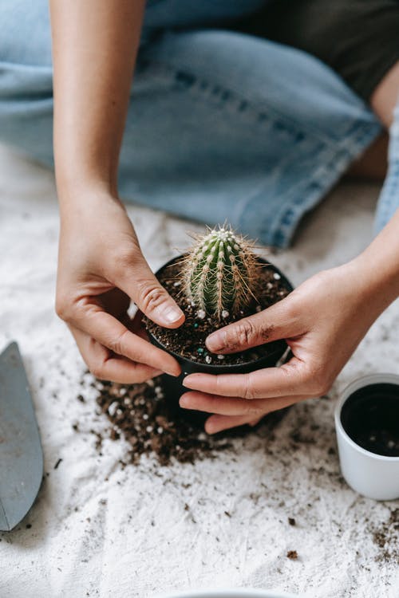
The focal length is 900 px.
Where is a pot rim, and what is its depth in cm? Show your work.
Pixel: (228, 365)
Edges: (163, 348), (292, 290)
Size in the image = sqrt((292 - 163)**2 + (348 - 290)**2) = 141 px
True size ~ 8.6 cm
Depth = focal length * true size / size in the image = 900 * 8.6 / 141 = 54.9 cm
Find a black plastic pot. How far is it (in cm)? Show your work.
Pixel: (197, 367)
Edges: (167, 399), (293, 289)
Size in the image = sqrt((293 - 167)**2 + (399 - 289)**2) = 167 px
True size ~ 10.5 cm
Depth = focal length * true size / size in the image = 900 * 10.5 / 167 = 56.6 cm
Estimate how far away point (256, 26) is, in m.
0.793
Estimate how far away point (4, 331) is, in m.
0.706
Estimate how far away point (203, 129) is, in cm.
74.4
